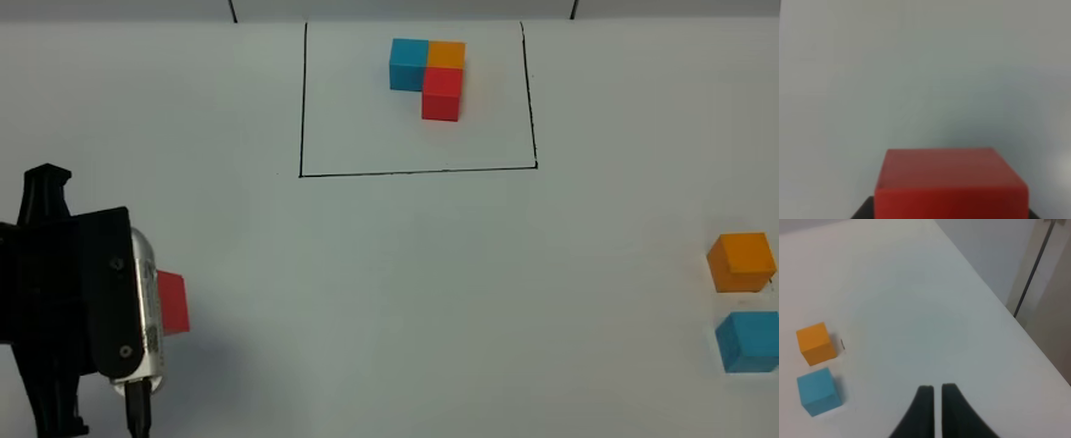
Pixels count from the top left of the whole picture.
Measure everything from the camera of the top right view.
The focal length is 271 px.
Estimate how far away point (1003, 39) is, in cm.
22.2
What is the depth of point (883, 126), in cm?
24.1
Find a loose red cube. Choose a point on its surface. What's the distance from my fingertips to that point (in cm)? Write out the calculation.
Where the fingertips would meet: at (945, 205), depth ≈ 11.7 cm
Loose red cube: at (952, 197), depth ≈ 8.1 cm
Forward = object depth - fingertip depth = 8.1 - 11.7 = -3.6 cm
Right of the fingertips ≈ 0.0 cm
Down from the fingertips ≈ -1.4 cm
Straight-line distance = √(forward² + right² + down²) = √((-3.6)² + 0.0² + (-1.4)²) = 3.9 cm
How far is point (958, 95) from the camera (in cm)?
22.9
